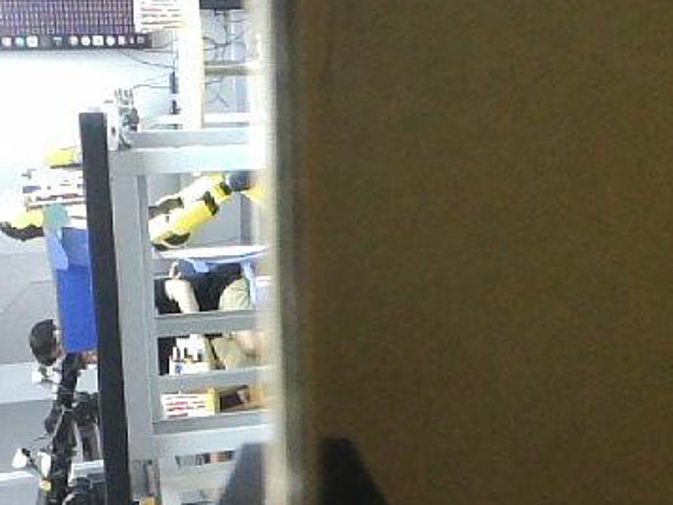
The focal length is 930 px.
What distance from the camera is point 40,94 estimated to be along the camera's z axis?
3.992 metres

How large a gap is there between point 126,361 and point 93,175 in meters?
0.331

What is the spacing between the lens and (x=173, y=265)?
326.2cm

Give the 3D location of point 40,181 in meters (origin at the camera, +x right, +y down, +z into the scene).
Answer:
(-0.814, -0.197, 2.526)

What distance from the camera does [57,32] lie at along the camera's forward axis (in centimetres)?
393.5

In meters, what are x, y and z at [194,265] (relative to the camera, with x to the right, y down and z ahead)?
(-0.510, 0.047, 3.310)

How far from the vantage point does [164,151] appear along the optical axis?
162.4 cm

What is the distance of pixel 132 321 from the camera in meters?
1.600

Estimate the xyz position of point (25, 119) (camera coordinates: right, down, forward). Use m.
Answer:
(-1.352, -0.581, 3.997)

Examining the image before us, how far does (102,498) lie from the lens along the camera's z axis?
1.717m

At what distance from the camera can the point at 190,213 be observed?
9.149 ft

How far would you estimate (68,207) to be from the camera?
230.2 centimetres

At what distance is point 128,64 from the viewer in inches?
160.69
